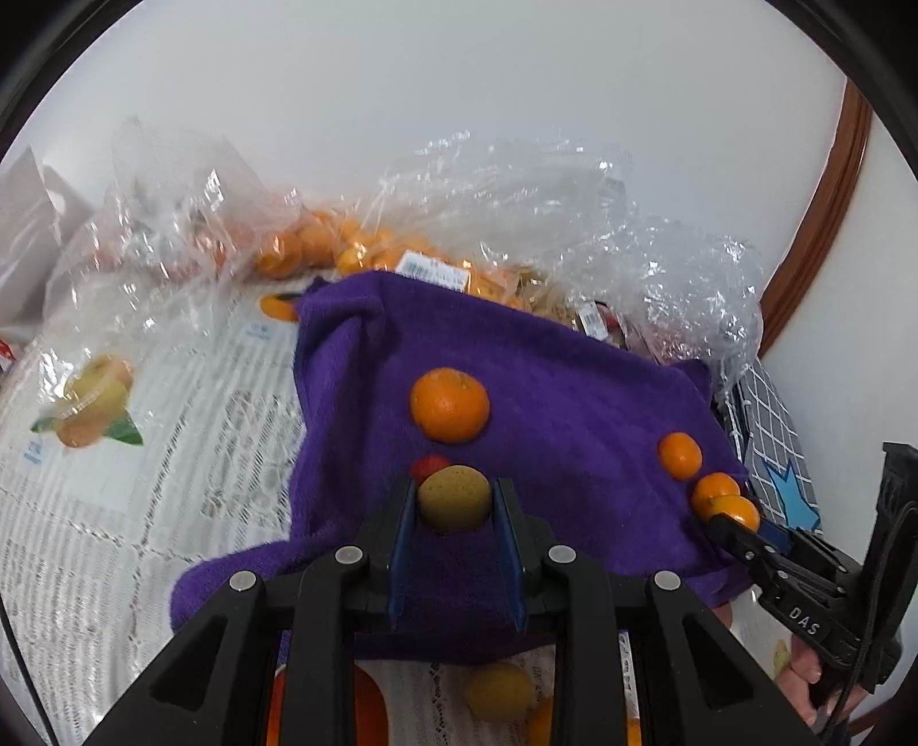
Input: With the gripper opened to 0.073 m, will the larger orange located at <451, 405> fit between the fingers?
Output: Yes
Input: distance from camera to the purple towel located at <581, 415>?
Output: Approx. 0.251 m
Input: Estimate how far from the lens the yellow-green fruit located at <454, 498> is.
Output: Approx. 0.111 m
